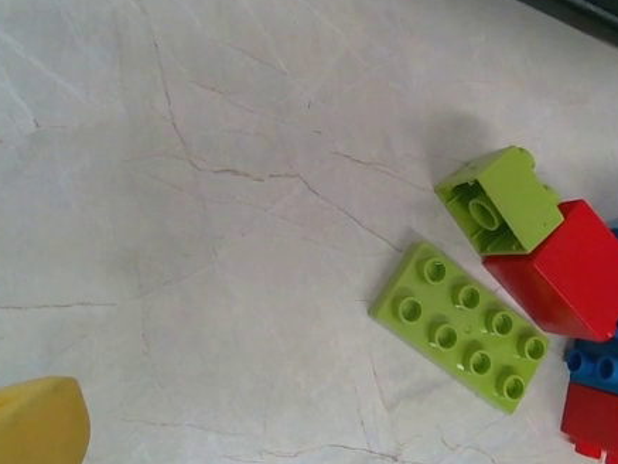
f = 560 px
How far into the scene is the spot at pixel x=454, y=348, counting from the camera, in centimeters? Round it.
~19 centimeters
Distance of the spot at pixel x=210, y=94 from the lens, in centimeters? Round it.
~19 centimeters
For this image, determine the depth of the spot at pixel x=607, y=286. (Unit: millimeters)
~183 millimeters
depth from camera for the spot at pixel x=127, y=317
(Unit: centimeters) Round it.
~18 centimeters
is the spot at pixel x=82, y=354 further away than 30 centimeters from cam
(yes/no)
no
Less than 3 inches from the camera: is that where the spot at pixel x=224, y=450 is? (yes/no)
no
